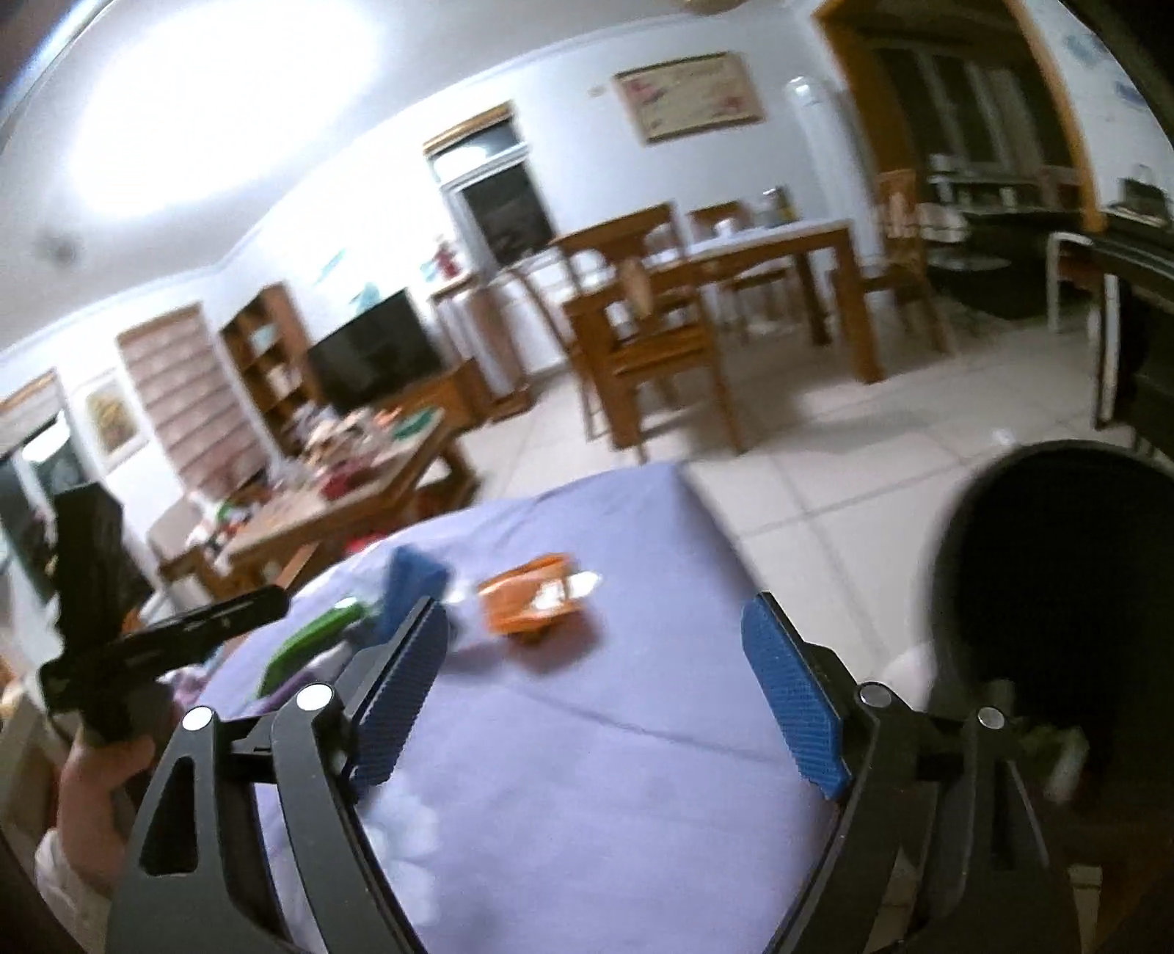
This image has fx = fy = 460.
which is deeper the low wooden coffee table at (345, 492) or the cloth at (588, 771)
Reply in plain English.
Of the low wooden coffee table at (345, 492) and the cloth at (588, 771), the one farther from the camera is the low wooden coffee table.
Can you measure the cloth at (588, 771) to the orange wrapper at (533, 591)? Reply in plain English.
The Euclidean distance from the cloth at (588, 771) to the orange wrapper at (533, 591) measures 12.9 centimetres.
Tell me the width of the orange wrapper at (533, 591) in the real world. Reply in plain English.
To fit around the orange wrapper at (533, 591), the fingers should spread 7.7 centimetres.
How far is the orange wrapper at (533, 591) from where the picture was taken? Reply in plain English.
Measured from the camera, the orange wrapper at (533, 591) is 28.3 centimetres away.
